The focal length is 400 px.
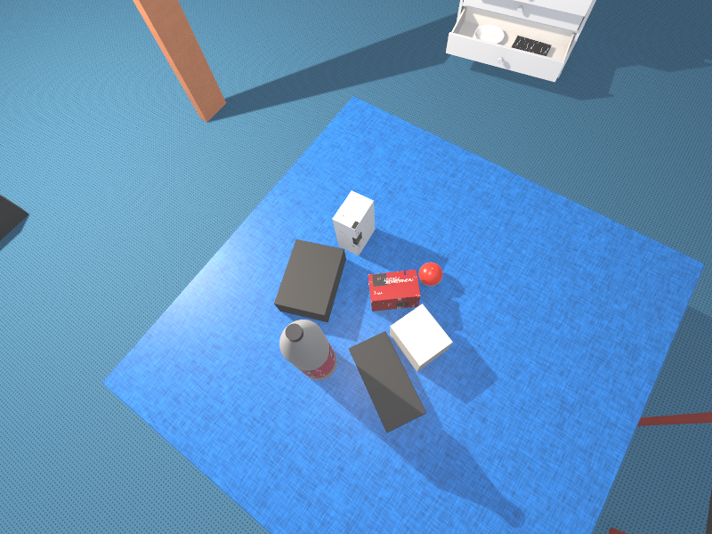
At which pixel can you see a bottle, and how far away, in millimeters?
[308,349], 747 millimeters

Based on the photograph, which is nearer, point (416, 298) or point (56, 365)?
point (416, 298)

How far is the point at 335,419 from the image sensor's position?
37.13 inches

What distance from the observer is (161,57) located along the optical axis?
238.2 centimetres

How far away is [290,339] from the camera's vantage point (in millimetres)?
706

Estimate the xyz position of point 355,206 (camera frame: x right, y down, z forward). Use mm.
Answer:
(-1, -149, 988)

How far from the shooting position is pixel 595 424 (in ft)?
2.968

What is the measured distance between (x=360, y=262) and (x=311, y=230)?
0.170 m

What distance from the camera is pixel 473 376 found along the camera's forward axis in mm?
961

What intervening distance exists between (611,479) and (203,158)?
205.6 centimetres

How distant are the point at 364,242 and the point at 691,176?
1.726 m

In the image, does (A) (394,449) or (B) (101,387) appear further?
(B) (101,387)

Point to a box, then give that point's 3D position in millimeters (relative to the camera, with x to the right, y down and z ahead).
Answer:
[354, 222], at (-3, -106, 970)

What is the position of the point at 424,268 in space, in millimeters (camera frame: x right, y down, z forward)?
(174, 3, 1020)

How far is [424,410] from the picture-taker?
0.908 m

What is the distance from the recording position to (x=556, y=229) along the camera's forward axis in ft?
3.595

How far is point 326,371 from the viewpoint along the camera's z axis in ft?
2.991

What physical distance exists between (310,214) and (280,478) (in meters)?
0.677

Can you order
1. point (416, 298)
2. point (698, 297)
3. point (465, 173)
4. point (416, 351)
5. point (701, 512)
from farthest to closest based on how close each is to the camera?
point (698, 297), point (701, 512), point (465, 173), point (416, 298), point (416, 351)
